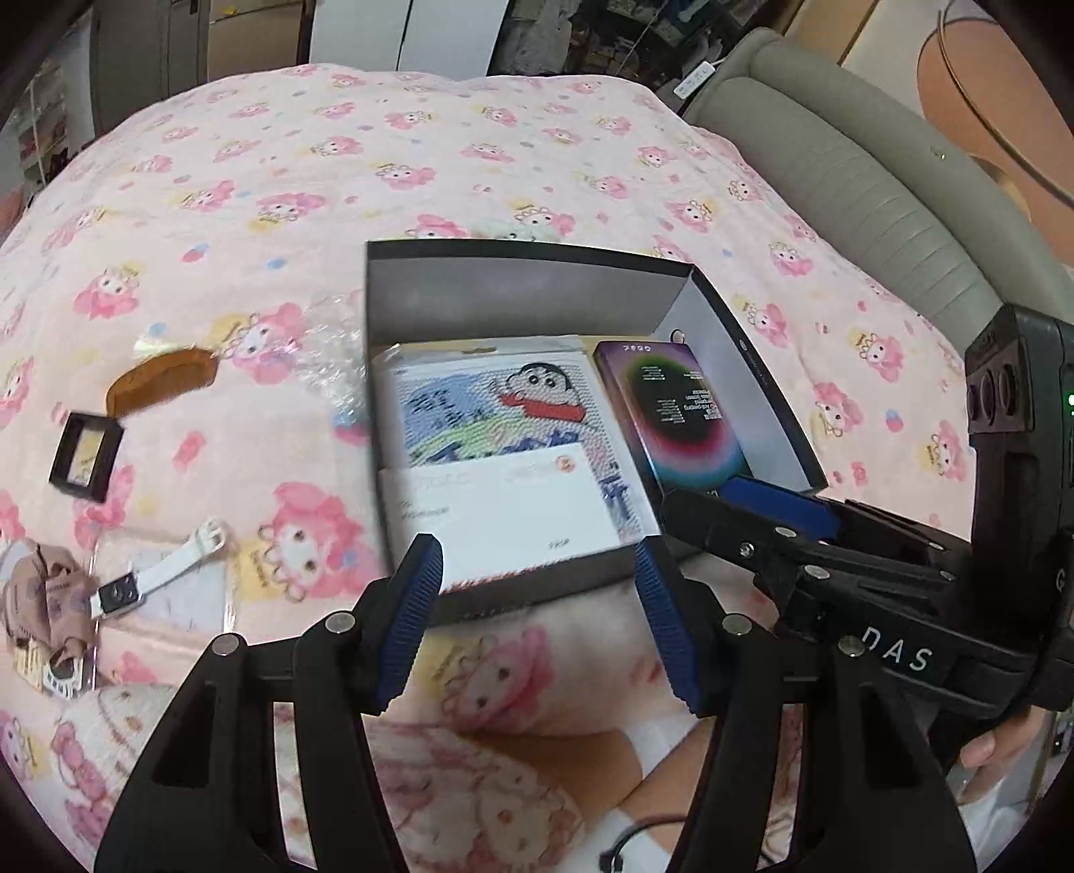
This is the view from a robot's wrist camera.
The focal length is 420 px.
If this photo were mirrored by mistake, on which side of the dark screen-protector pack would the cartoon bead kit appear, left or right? Right.
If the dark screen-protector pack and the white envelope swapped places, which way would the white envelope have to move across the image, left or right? Right.
